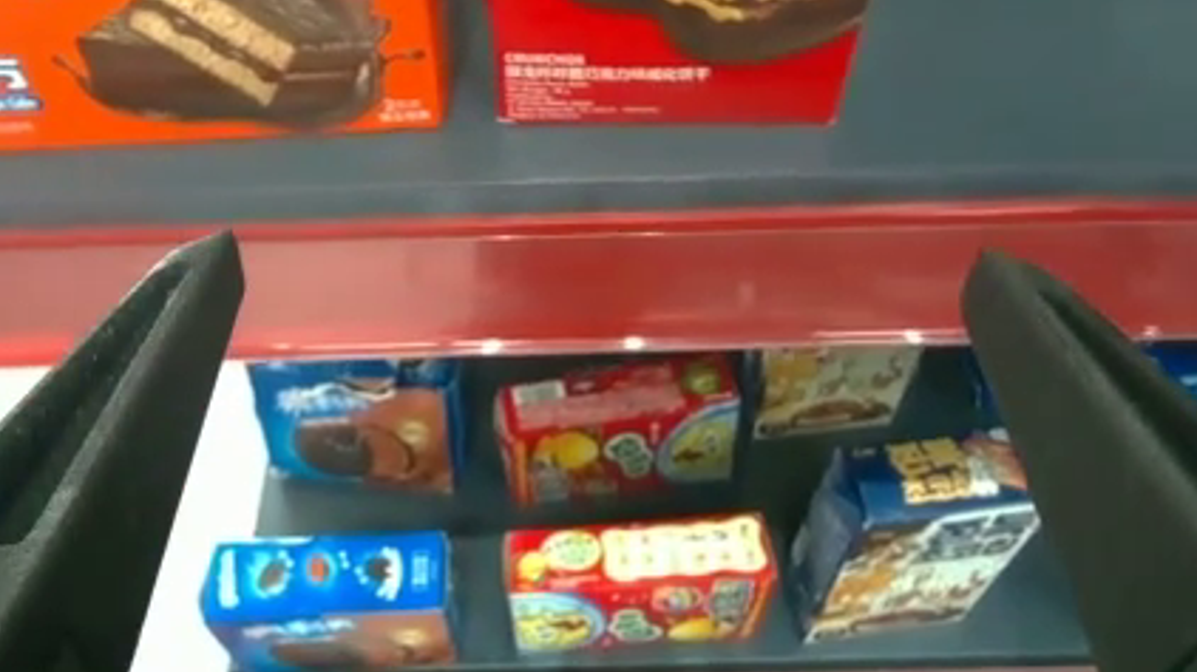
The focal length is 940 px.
In real life, the red snack box seen at column 619, row 582 is about 5.7 inches long.
